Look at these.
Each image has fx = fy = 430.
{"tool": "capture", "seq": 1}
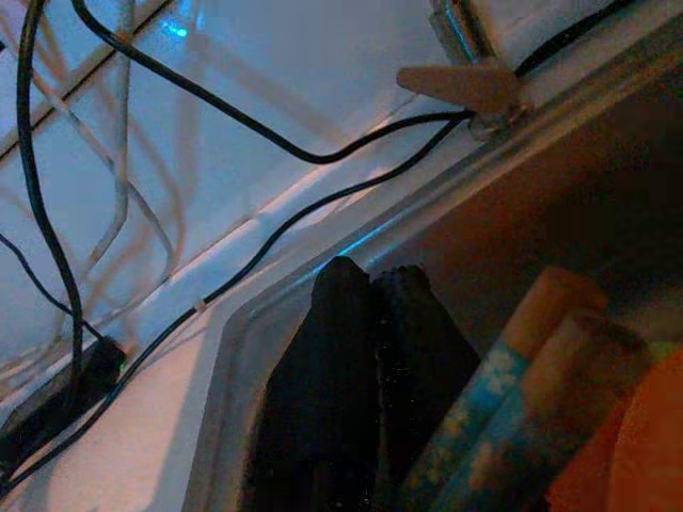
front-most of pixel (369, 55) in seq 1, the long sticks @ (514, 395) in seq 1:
The long sticks @ (514, 395) in seq 1
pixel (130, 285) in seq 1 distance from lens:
391 mm
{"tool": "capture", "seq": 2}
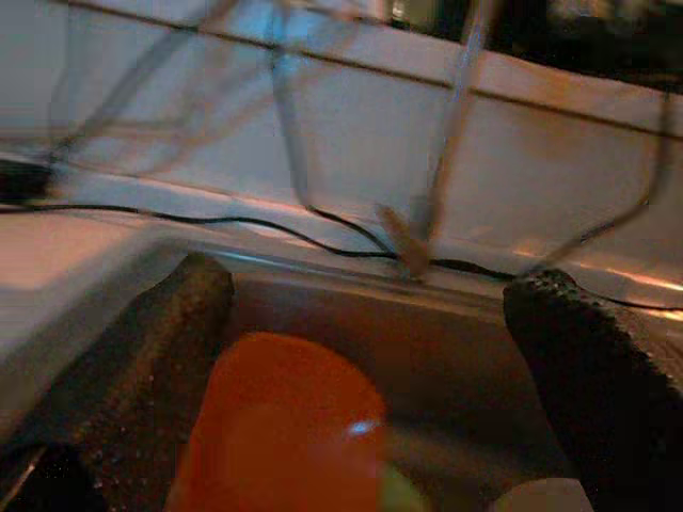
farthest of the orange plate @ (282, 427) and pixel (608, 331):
The orange plate @ (282, 427)
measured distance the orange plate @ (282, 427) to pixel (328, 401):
46 mm
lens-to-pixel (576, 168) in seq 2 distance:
450 mm
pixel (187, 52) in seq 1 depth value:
293 mm
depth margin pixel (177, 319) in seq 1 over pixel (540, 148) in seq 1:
126 mm
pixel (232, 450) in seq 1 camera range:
234 mm
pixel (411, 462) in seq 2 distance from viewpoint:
428 mm
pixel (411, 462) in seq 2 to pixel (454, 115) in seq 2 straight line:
345 mm
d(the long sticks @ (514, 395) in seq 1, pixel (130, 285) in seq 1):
396 mm
